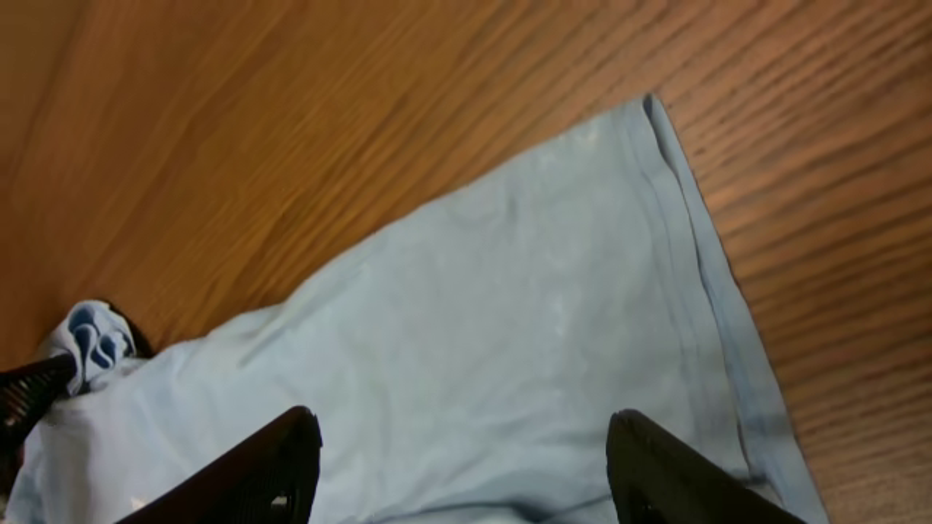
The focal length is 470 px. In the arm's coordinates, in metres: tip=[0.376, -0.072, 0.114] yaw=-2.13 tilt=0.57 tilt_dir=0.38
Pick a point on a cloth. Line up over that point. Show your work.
Cloth: at (535, 310)
Spot straight below the gripper: (593, 315)
Error right in the picture: about -0.026 m
Error up in the picture: about -0.001 m
Picture right, in the arm's axes = (cos(yaw), sin(yaw)) = (cos(-2.13), sin(-2.13)) = (-0.531, -0.848)
Picture up, in the arm's axes = (-sin(yaw), cos(yaw)) = (0.848, -0.531)
Move = error right * picture right + error up * picture up = -0.026 * (-0.531, -0.848) + (-0.001) * (0.848, -0.531) = (0.013, 0.023) m
Goal = tip + move = (0.376, -0.072) + (0.013, 0.023) = (0.389, -0.049) m
Distance to move = sqrt(0.013^2 + 0.023^2) = 0.026 m
Lined up before the move (within 0.02 m)? 0.026 >= 0.02, so no
